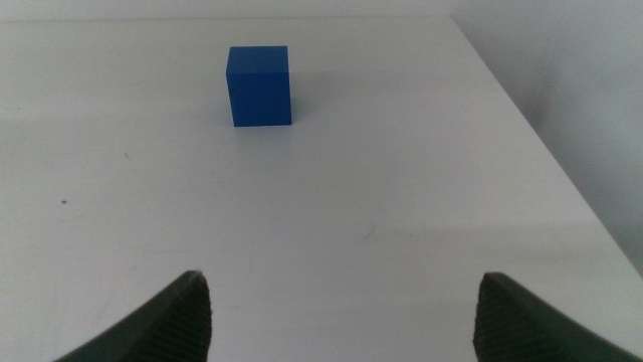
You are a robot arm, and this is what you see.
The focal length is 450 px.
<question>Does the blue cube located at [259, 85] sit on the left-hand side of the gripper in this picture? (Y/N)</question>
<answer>Y</answer>
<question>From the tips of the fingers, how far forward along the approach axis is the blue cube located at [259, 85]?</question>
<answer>0.274 m</answer>
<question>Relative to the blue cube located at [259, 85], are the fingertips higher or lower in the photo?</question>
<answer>lower</answer>
